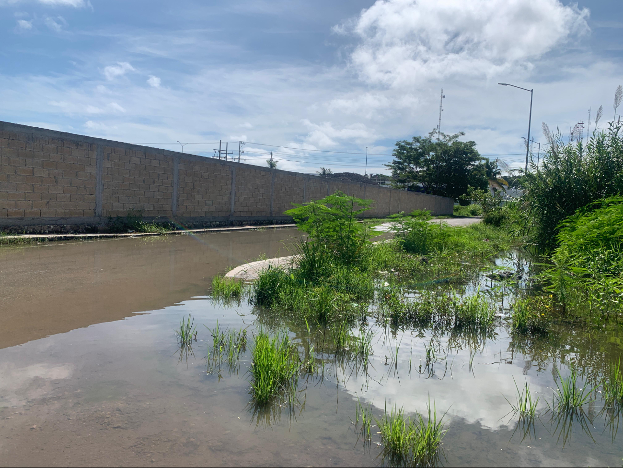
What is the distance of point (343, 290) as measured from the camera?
20.1 ft

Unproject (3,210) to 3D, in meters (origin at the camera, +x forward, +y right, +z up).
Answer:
(11.95, -8.06, 0.60)

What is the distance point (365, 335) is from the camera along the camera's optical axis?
4.77 metres

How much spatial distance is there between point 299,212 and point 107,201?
31.6 feet

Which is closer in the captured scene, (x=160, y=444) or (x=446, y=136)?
(x=160, y=444)

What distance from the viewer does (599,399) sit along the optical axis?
3314mm

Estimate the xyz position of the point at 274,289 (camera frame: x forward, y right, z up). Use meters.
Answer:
(6.01, -0.49, -0.73)

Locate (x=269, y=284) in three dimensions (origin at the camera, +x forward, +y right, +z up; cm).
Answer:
(606, -56, -67)

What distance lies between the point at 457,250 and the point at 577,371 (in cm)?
763

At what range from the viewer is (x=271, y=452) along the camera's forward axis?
2.54 meters

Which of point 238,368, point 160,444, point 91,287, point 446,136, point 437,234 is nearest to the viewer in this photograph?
point 160,444

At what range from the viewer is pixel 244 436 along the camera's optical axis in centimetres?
271

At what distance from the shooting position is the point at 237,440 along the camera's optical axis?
2656 millimetres

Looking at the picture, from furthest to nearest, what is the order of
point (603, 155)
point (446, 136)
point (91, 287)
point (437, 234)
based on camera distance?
point (446, 136), point (437, 234), point (603, 155), point (91, 287)

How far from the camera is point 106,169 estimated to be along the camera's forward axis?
48.0 ft

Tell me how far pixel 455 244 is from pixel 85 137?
442 inches

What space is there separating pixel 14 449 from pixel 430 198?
48.3m

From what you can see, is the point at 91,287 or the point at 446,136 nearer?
the point at 91,287

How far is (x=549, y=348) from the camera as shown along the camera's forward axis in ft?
14.5

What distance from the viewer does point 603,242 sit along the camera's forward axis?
673 centimetres

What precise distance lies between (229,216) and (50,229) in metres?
8.50

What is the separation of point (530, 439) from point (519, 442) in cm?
9

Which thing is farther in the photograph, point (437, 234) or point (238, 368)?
point (437, 234)
